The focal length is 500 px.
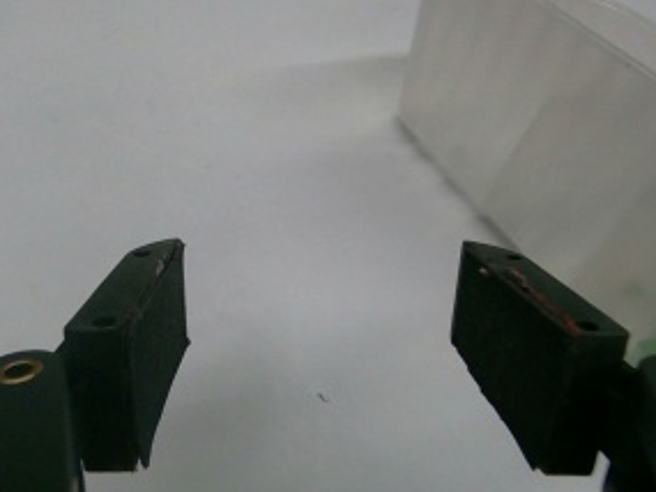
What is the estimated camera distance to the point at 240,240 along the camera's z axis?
0.679ft

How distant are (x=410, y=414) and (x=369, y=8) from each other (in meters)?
0.293

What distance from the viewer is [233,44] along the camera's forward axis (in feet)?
0.980

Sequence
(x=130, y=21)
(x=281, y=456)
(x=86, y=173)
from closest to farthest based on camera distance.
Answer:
(x=281, y=456) → (x=86, y=173) → (x=130, y=21)

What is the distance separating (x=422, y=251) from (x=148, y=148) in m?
0.136

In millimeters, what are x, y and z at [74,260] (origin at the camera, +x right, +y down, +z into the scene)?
(-99, 6, 185)

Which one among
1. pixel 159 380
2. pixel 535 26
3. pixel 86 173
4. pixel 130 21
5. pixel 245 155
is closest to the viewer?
pixel 159 380

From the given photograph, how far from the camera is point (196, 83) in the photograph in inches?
10.58

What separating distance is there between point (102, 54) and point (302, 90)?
0.380ft

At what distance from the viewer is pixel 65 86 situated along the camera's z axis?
24.9cm

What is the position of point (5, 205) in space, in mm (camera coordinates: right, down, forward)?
(-135, -17, 195)

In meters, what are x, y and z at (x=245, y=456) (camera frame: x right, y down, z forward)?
(-0.026, 0.066, 0.154)

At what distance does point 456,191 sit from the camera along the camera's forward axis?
0.251 meters

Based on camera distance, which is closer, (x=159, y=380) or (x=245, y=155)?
(x=159, y=380)

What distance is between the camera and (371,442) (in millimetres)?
166

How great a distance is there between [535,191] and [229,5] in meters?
0.237

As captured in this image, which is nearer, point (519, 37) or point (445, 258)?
point (519, 37)

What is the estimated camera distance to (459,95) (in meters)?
0.227

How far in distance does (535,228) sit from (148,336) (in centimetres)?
17.6

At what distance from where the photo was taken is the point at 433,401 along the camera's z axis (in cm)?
18.0

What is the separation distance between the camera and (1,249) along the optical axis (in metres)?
0.182

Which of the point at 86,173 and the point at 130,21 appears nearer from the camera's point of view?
the point at 86,173

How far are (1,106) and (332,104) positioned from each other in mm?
171
